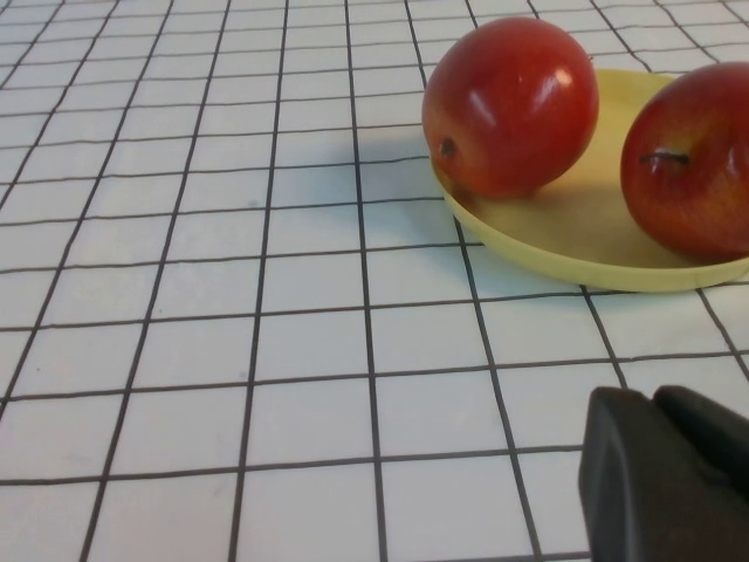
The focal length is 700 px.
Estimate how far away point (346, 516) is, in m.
0.235
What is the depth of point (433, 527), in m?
0.231
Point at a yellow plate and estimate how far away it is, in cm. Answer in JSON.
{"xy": [576, 234], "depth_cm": 33.6}
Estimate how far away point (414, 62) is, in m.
0.490
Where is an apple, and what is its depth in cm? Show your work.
Pixel: (510, 96)
Opposite edges: (450, 48), (569, 167)
Size in pixels = sqrt((569 - 450)^2 + (167 - 48)^2) = 168 px
Physical size ≈ 7.9 cm
Distance = focal length * physical size / size in pixels = 700 * 7.9 / 168 = 32.9 cm
